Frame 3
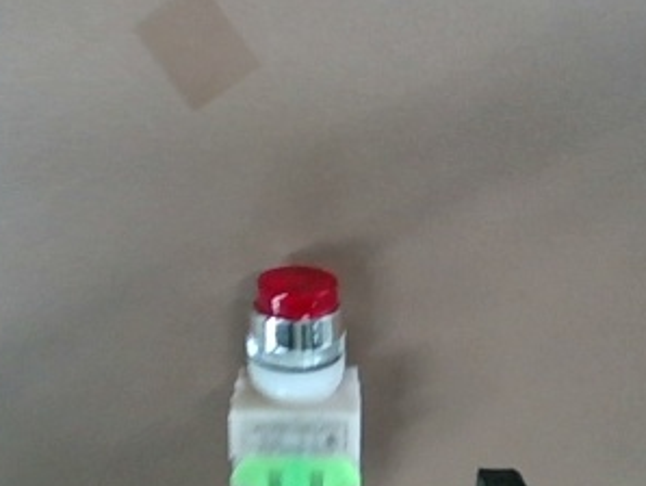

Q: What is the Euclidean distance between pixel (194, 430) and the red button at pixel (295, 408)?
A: About 0.046 m
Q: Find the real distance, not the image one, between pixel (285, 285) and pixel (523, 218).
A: About 0.072 m
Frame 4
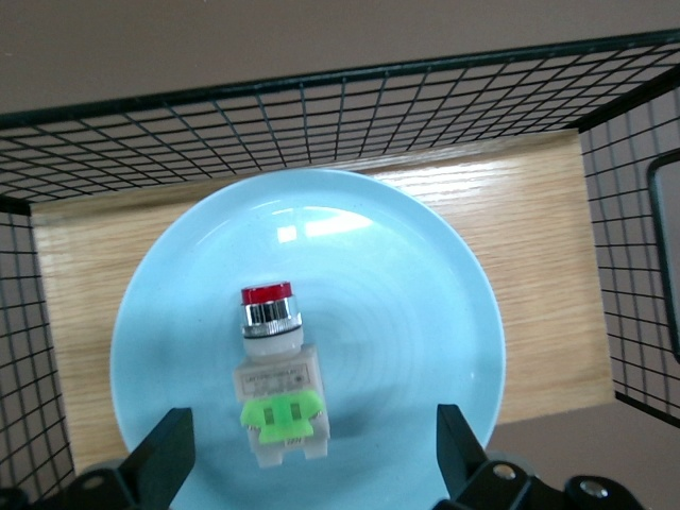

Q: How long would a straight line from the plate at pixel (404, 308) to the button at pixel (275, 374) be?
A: About 0.075 m
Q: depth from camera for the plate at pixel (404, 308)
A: About 0.219 m
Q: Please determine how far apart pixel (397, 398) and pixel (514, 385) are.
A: About 0.078 m
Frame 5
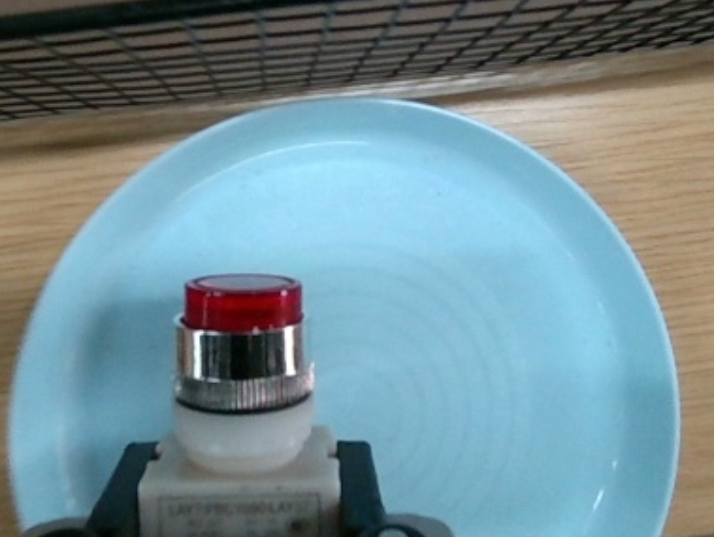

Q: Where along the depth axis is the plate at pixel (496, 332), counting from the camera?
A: About 0.230 m
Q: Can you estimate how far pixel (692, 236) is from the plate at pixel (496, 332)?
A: About 0.084 m
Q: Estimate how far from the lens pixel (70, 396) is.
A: About 0.206 m
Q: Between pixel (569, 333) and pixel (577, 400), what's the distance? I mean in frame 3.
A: About 0.023 m
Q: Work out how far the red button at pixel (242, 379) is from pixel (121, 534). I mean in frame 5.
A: About 0.034 m
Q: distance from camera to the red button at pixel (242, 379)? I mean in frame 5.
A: About 0.142 m
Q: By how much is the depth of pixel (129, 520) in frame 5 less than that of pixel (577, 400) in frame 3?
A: 0.134 m
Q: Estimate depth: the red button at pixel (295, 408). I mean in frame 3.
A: About 0.242 m
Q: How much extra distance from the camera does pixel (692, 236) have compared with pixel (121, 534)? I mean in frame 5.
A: About 0.132 m
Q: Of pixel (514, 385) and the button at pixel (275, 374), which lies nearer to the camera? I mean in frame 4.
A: The button at pixel (275, 374)
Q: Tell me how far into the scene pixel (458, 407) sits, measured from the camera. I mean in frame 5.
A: About 0.231 m
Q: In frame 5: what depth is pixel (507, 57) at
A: About 0.236 m
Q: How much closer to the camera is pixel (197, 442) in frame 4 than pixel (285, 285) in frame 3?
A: 0.032 m
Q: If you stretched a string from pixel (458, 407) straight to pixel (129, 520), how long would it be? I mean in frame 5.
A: About 0.122 m
